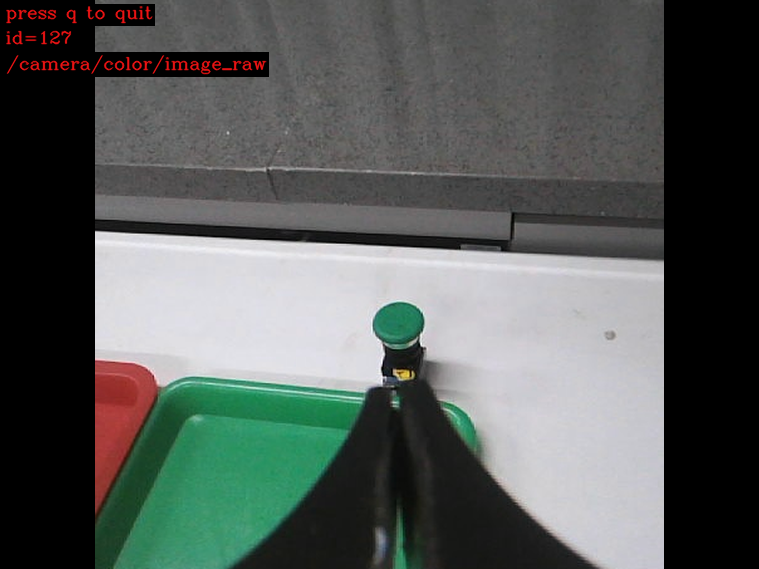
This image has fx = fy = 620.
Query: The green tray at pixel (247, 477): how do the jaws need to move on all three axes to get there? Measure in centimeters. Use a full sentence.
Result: Expressed in the hand's own frame, the displacement to the green tray at pixel (247, 477) is 11.1 centimeters to the left, 23.7 centimeters down and 27.2 centimeters forward.
